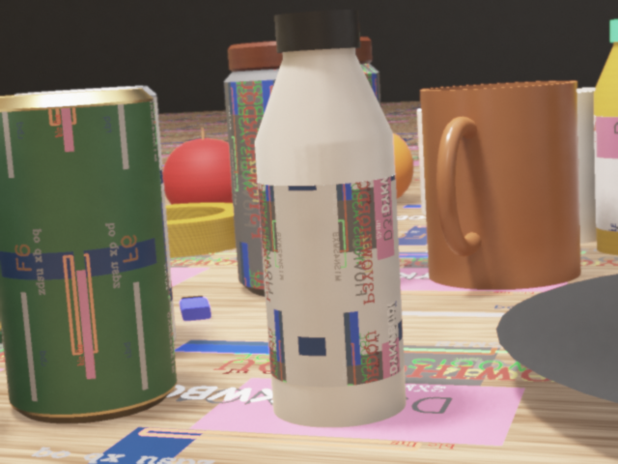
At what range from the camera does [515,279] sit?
57.6cm

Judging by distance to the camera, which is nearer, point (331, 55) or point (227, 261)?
point (331, 55)

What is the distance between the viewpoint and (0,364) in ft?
1.598

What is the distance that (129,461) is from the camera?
354mm

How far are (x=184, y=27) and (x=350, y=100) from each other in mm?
3254

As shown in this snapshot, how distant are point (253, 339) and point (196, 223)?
25.2cm

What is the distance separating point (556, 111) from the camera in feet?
1.871

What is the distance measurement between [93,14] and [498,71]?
1396 millimetres

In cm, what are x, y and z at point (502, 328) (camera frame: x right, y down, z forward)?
(7.6, 3.8, 41.7)

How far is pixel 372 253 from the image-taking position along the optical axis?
36.9 cm

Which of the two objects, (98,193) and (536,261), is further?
(536,261)

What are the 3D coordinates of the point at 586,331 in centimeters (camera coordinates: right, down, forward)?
(11.5, 4.1, 44.0)

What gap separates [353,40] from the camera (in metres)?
0.370

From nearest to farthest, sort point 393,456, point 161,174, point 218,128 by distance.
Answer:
point 393,456 < point 161,174 < point 218,128

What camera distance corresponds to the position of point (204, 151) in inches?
35.21

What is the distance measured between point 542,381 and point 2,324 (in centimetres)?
20.9

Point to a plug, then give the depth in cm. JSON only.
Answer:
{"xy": [195, 308], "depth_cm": 55.0}

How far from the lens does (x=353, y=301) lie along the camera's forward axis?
1.209ft

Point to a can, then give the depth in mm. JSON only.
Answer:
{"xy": [83, 256], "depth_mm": 384}
